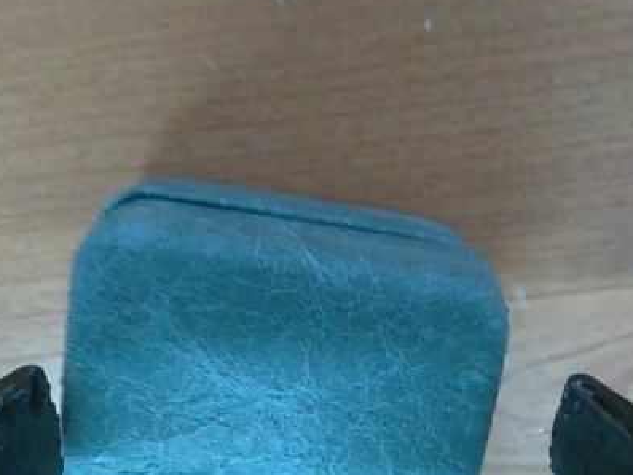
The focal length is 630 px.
**What's the camera depth reading for the point at 542,351? (in millimeters) No need to be exact.**
124 mm

**what's the real distance the point at 345,365 to the point at 99,13
(in millimeters) No need to be exact.**
77 mm

**Find the distance between the point at 608,86 and the camera. (in millimeters) No need to be exact.**
109 mm

**Camera-to-point at 211,136 range? (in millimeters) No need to be exact.**
116 mm

**What is the distance between the point at 608,86 and the point at 211,136, measured point to point? (in millimeters) No need to be exact.**
72 mm

**From the camera, how far is the point at 345,365? (in millimeters) No need to be exact.**
89 mm

**dist the point at 542,351 to the point at 621,75? (in millimeters) No need to be exact.**
54 mm

